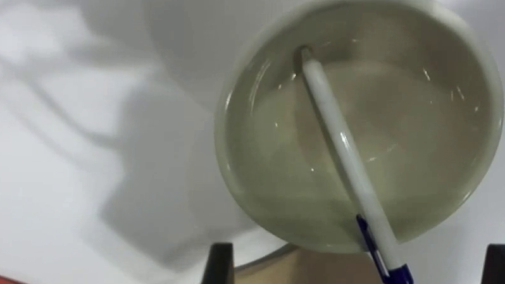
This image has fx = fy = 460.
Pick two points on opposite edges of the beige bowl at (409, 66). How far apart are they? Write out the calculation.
True span: about 12.9 cm
Opposite edges: (241, 207), (474, 38)
Span in the image = sqrt((474 - 241)^2 + (207 - 38)^2) = 288 px
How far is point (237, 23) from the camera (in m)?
0.25
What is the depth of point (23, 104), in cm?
28.3
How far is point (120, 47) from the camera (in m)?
0.26
